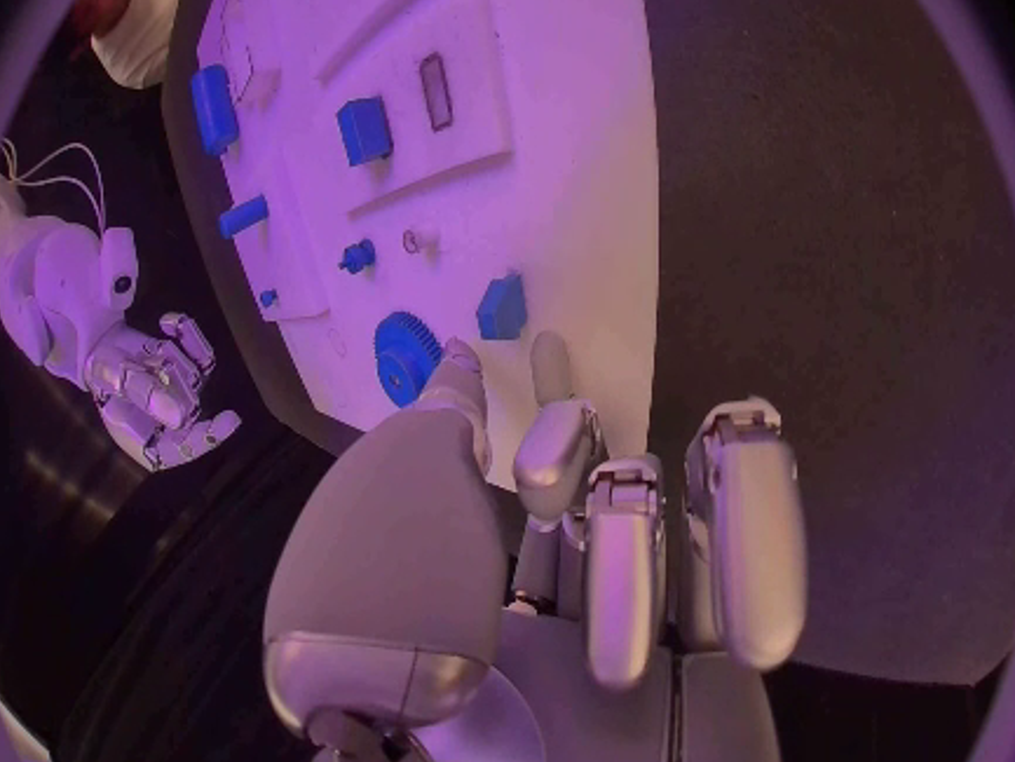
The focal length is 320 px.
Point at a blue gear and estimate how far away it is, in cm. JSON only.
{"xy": [409, 350], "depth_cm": 19.8}
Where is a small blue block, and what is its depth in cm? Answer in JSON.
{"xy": [502, 310], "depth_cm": 14.0}
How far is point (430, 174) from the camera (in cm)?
12.7
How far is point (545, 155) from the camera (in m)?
0.11
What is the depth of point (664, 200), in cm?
9.7
